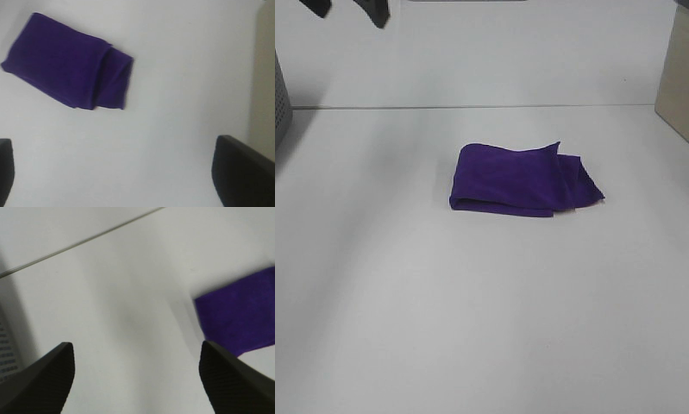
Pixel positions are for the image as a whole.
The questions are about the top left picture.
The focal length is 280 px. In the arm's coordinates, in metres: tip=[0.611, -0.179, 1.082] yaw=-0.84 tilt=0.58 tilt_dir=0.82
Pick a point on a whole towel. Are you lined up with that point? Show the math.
Whole towel: at (67, 62)
Spot straight below the gripper: (120, 147)
Gap right in the image ~ -0.084 m
Gap up in the image ~ 0.136 m
Image right, in the arm's axes = (cos(yaw), sin(yaw)) = (cos(-0.84), sin(-0.84)) = (0.667, -0.745)
Image up, in the arm's axes = (-sin(yaw), cos(yaw)) = (0.745, 0.667)
Move = gap right * image right + gap up * image up = -0.084 * (0.667, -0.745) + 0.136 * (0.745, 0.667) = (0.045, 0.153) m
Target = tip + move = (0.611, -0.179) + (0.045, 0.153) = (0.656, -0.026) m
Distance to move = sqrt(0.045**2 + 0.153**2) = 0.159 m
Lined up (within 0.02 m)? 0.159 >= 0.02, so no
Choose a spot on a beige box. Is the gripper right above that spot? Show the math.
Beige box: at (270, 61)
Spot straight below the gripper: (120, 147)
Gap right in the image ~ 0.221 m
Gap up in the image ~ 0.123 m
Image right, in the arm's axes = (cos(yaw), sin(yaw)) = (cos(-0.84), sin(-0.84)) = (0.667, -0.745)
Image up, in the arm's axes = (-sin(yaw), cos(yaw)) = (0.745, 0.667)
Move = gap right * image right + gap up * image up = 0.221 * (0.667, -0.745) + 0.123 * (0.745, 0.667) = (0.239, -0.083) m
Target = tip + move = (0.611, -0.179) + (0.239, -0.083) = (0.850, -0.262) m
Distance to move = sqrt(0.239**2 + (-0.083)**2) = 0.253 m
Lined up (within 0.02 m)? 0.253 >= 0.02, so no
